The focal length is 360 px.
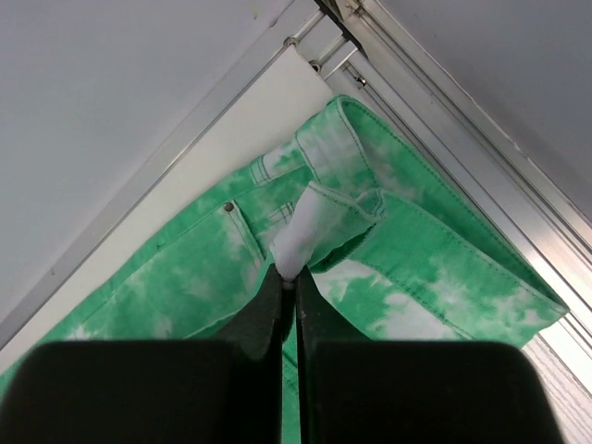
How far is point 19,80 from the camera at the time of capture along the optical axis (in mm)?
213

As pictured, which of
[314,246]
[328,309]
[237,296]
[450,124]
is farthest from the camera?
[237,296]

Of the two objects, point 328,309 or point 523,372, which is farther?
point 328,309

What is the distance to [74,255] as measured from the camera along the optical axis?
1.251 feet

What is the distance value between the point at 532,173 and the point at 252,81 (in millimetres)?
221

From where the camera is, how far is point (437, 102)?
10.17 inches

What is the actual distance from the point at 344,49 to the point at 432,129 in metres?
0.094

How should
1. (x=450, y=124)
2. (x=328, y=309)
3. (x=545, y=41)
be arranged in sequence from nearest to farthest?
(x=328, y=309), (x=545, y=41), (x=450, y=124)

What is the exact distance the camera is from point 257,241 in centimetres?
28.1

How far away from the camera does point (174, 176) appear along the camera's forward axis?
0.317m

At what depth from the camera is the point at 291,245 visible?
0.422 feet

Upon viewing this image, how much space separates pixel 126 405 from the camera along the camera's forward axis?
0.101 ft

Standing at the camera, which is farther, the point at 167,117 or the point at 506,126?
the point at 167,117

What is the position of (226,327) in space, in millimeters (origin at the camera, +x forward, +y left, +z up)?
(86, 16, -25)

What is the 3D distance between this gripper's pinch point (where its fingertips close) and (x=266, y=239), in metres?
0.131

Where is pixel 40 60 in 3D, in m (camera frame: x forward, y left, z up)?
(0.211, 0.150, 0.096)

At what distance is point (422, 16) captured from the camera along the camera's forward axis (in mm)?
246

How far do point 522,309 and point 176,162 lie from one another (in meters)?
0.288

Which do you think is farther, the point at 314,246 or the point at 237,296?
the point at 237,296

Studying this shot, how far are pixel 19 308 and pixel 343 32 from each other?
1.486 ft

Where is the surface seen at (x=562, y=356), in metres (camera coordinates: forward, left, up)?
(0.225, -0.169, -0.084)

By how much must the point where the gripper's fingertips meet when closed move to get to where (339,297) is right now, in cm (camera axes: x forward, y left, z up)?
(8.5, -3.1, -2.7)

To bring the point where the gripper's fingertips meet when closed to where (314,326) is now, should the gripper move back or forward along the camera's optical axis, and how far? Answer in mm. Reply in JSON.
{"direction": "back", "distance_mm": 65}

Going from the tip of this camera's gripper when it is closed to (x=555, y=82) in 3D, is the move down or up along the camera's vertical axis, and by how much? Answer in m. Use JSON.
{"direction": "up", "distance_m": 0.092}

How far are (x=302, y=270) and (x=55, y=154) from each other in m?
0.242

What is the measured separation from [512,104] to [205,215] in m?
0.229

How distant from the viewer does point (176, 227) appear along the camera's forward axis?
308mm
